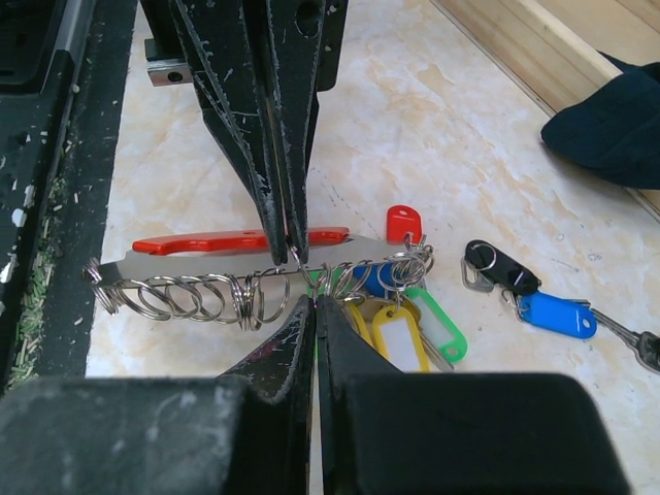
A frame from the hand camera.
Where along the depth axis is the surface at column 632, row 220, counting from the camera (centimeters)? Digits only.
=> 29.6
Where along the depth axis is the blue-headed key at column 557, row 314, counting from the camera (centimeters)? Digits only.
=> 24.1
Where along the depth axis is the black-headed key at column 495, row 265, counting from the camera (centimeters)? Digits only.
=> 24.8
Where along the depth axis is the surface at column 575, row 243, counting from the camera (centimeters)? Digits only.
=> 27.6
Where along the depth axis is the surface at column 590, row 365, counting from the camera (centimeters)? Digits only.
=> 23.3
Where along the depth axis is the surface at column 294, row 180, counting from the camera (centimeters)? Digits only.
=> 13.8
